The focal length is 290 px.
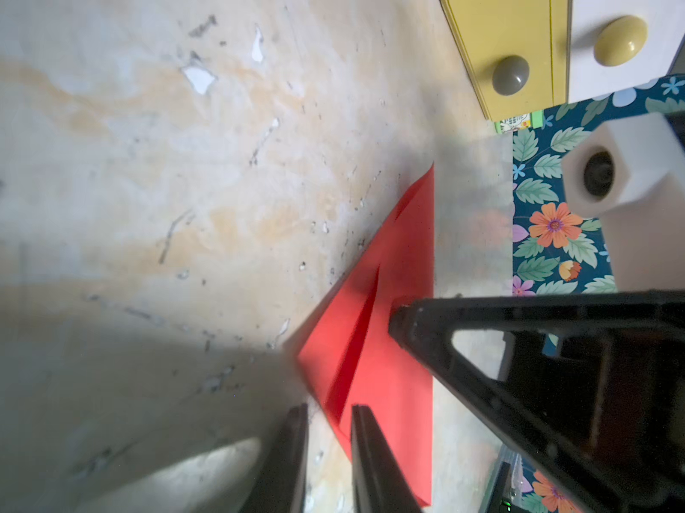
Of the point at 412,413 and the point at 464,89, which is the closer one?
the point at 412,413

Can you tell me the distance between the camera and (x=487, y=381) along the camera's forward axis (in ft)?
0.32

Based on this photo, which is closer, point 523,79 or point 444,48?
point 444,48

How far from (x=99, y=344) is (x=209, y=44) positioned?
0.07 m

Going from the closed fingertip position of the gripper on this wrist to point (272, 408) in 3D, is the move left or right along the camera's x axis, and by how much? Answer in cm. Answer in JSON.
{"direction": "left", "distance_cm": 2.0}

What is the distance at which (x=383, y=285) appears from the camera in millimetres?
136

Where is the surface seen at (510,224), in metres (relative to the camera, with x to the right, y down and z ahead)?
(0.299, -0.053, 0.517)

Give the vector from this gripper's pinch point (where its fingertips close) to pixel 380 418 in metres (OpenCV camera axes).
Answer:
(0.020, 0.019, 0.035)

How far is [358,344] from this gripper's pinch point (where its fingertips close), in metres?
0.03

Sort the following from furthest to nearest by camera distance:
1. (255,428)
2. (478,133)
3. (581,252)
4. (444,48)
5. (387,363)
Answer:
(581,252) → (478,133) → (444,48) → (387,363) → (255,428)

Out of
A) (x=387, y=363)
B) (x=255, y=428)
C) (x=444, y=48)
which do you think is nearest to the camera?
(x=255, y=428)

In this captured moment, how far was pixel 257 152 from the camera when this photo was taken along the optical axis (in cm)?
8.6

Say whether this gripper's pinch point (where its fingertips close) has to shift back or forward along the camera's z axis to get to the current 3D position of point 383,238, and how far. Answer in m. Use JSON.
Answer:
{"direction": "forward", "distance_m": 0.043}

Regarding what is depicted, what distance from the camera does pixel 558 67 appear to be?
0.26 meters

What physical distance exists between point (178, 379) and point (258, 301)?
0.03m

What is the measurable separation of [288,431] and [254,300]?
1.41 inches

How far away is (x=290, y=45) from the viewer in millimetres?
97

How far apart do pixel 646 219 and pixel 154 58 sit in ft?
0.55

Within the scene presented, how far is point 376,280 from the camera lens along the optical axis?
132 mm

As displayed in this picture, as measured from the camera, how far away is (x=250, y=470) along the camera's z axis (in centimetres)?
8.3

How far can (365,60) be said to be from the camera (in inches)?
5.30

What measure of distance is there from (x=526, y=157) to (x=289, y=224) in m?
0.70

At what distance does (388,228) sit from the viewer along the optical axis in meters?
0.14

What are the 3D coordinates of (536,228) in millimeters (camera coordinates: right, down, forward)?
(412, -56, 617)

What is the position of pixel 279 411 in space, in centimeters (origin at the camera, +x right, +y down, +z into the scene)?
(-2.0, 4.7, 9.2)

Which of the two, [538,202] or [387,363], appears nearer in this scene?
[387,363]

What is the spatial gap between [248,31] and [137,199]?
2.29 inches
